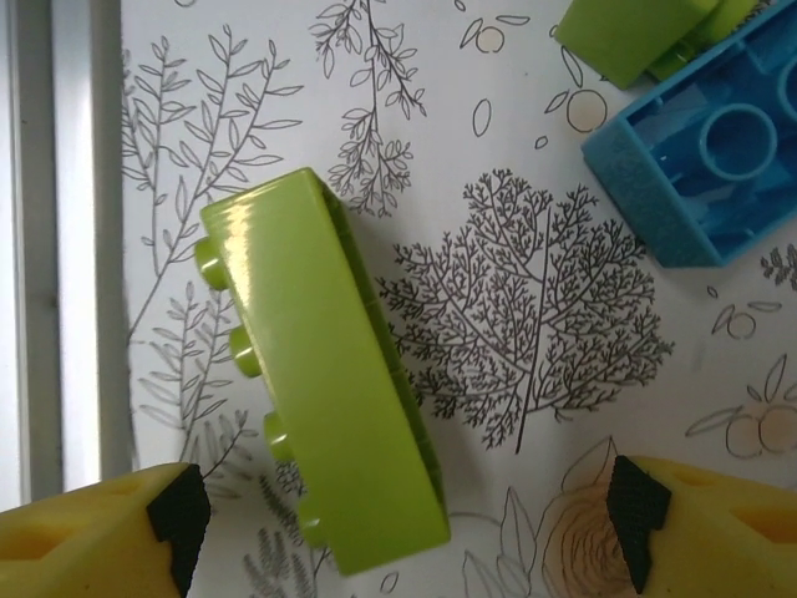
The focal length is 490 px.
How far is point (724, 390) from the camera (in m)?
0.106
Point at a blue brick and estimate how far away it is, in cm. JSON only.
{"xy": [697, 163], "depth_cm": 8.4}
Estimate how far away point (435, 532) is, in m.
0.076
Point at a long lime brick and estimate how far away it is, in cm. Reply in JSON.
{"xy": [325, 425], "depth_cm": 7.6}
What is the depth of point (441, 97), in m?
0.105
